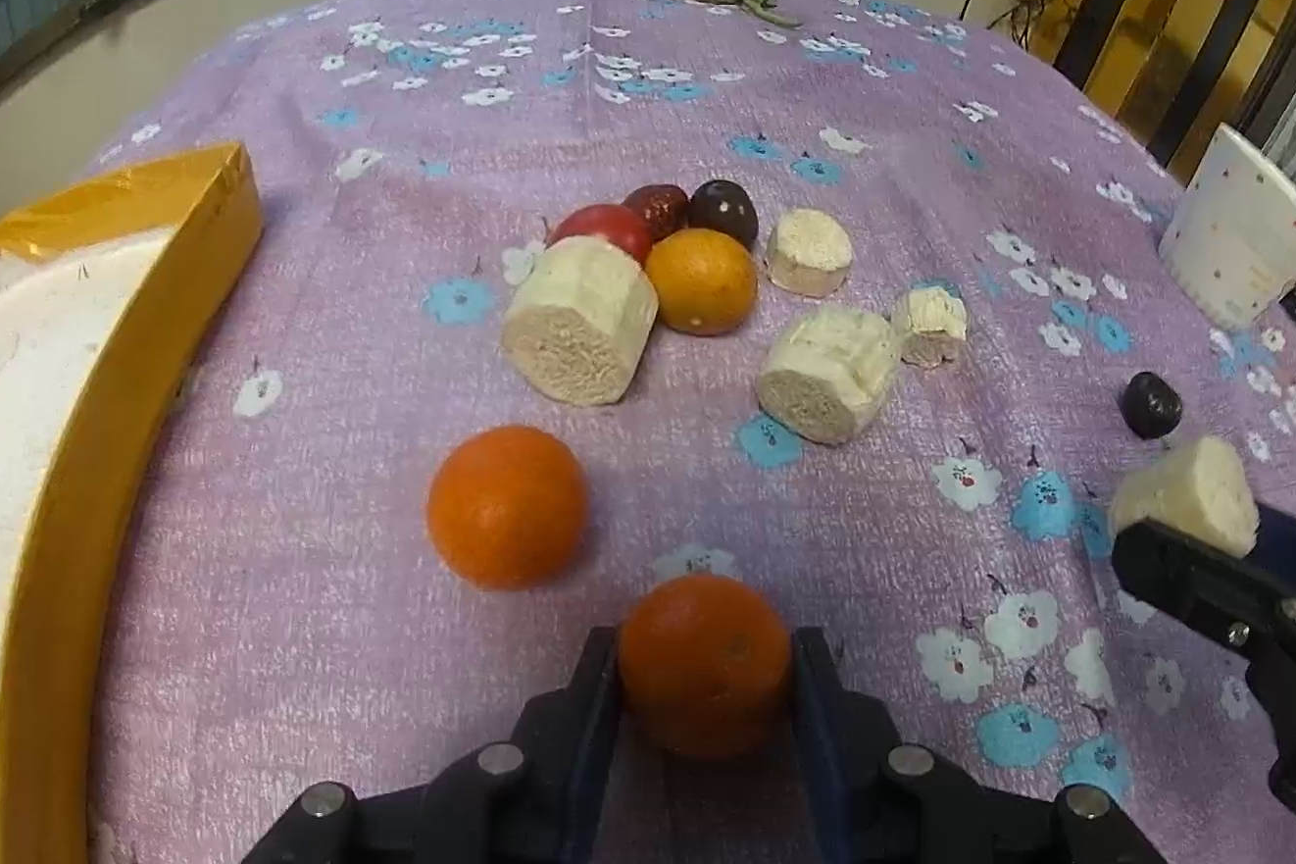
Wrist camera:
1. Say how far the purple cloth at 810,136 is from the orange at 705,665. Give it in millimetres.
Around 257 millimetres.
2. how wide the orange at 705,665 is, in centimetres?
Approximately 3.0 centimetres.
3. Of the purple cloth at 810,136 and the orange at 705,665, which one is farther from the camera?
That would be the purple cloth.
